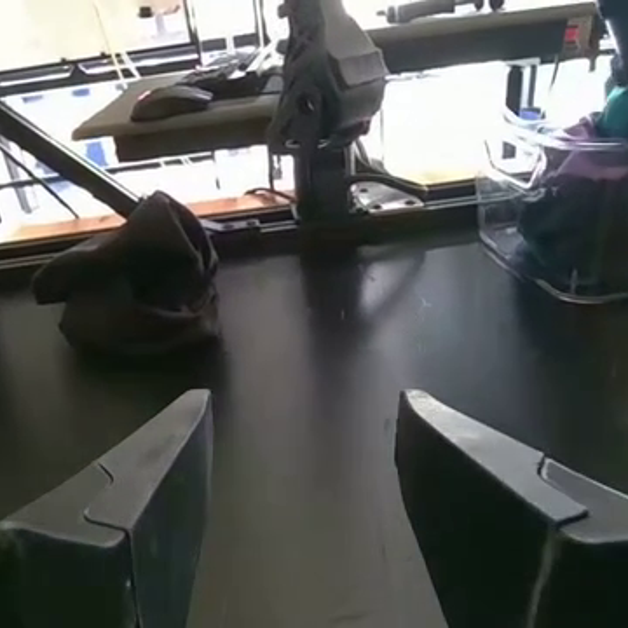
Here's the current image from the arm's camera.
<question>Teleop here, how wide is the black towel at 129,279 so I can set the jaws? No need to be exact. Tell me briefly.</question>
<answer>Something like 118 millimeters.</answer>
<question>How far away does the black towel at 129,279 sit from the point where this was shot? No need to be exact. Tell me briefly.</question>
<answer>Depth: 362 millimeters.</answer>
